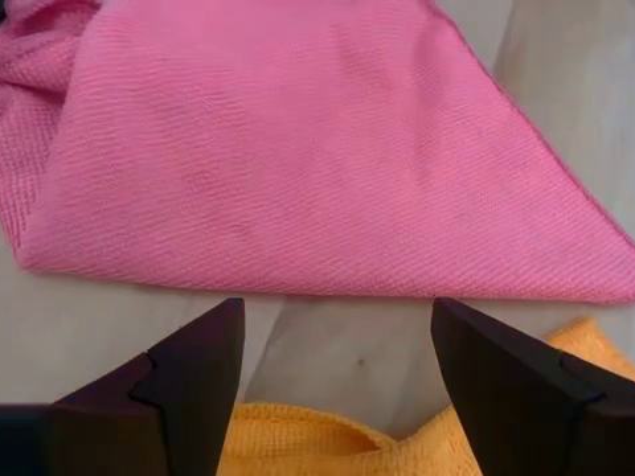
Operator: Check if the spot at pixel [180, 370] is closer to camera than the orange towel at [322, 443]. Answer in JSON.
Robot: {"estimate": true}
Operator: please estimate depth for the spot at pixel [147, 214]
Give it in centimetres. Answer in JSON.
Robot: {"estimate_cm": 13.3}
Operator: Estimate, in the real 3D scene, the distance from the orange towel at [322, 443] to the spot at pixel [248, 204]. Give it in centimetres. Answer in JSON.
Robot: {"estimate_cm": 7.7}
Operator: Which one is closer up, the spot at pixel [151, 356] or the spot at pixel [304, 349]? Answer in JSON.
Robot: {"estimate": "spot at pixel [151, 356]"}
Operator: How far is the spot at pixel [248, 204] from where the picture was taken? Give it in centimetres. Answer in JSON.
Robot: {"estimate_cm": 14.4}
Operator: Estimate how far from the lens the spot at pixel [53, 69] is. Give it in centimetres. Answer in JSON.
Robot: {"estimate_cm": 13.4}
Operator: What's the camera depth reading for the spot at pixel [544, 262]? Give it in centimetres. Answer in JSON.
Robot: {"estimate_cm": 16.0}
